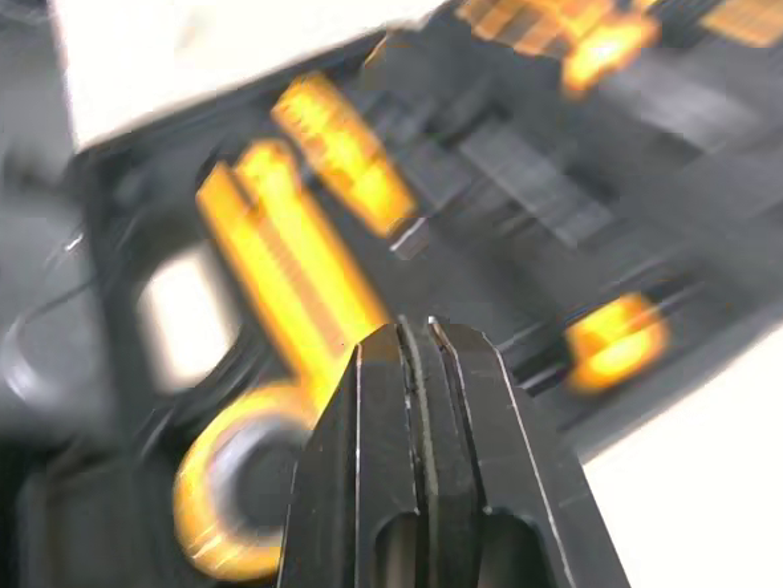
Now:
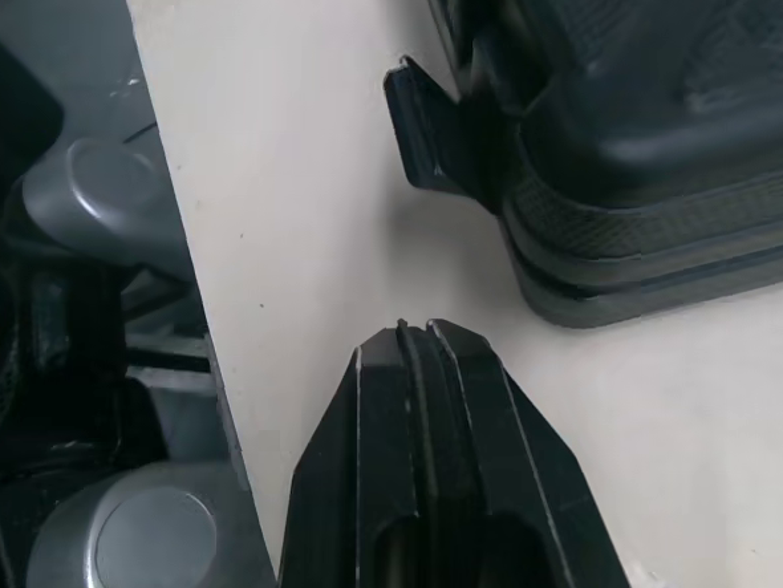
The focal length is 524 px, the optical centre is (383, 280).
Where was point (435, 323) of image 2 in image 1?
on the gripper
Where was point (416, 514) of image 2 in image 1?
on the gripper
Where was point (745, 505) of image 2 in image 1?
out of view
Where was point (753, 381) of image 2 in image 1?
hidden
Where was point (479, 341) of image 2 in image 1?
on the gripper
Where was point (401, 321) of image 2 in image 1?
on the gripper
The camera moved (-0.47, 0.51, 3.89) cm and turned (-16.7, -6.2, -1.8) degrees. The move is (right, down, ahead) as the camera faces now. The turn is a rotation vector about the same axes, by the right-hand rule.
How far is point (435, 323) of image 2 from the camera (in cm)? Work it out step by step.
In image 1: it moves with the camera, so can't triangulate
Estimated depth ≈ 8.5 cm
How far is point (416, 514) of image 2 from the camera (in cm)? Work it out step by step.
In image 1: it moves with the camera, so can't triangulate
Estimated depth ≈ 5.6 cm
